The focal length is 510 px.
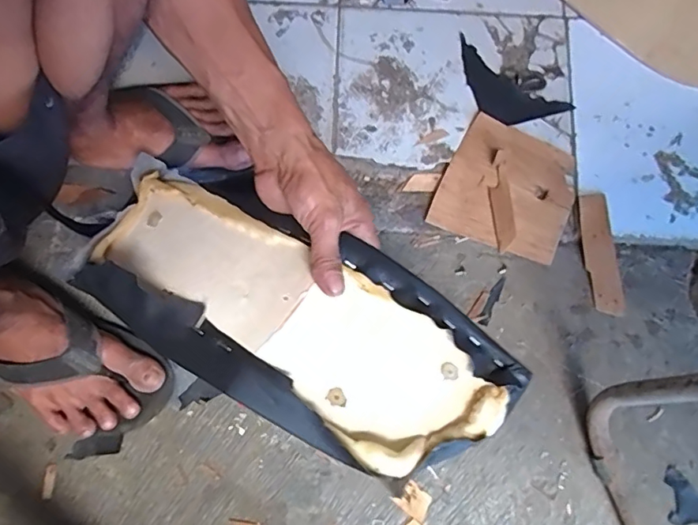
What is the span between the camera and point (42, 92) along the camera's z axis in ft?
1.215

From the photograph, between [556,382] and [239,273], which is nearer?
[239,273]

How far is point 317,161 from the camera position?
393 millimetres

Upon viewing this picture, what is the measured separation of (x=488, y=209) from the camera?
24.46 inches

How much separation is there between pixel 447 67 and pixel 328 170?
33.6 centimetres

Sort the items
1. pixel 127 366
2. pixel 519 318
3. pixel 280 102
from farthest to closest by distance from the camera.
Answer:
pixel 519 318 > pixel 127 366 > pixel 280 102

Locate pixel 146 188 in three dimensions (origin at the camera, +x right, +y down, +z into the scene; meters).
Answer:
(-0.202, -0.074, 0.513)

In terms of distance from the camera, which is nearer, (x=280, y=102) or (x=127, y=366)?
(x=280, y=102)

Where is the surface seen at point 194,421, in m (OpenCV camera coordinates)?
(-0.168, 0.174, 0.561)

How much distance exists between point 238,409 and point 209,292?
193 millimetres

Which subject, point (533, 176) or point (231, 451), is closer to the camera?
point (231, 451)

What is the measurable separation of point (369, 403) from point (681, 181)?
499 millimetres

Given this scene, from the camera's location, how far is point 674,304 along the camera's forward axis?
605mm

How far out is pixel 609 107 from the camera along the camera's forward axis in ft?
2.099

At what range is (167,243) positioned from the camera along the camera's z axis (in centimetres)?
47.7

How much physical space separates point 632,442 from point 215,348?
46.9cm

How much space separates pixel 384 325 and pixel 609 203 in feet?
1.241

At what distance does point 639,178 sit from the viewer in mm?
629

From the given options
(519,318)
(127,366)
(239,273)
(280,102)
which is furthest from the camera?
(519,318)

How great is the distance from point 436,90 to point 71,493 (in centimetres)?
61.6

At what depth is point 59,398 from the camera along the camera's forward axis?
52.7 centimetres

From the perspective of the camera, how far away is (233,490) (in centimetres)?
54.7

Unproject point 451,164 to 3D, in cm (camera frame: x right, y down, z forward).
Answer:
(12.5, -12.0, 62.8)
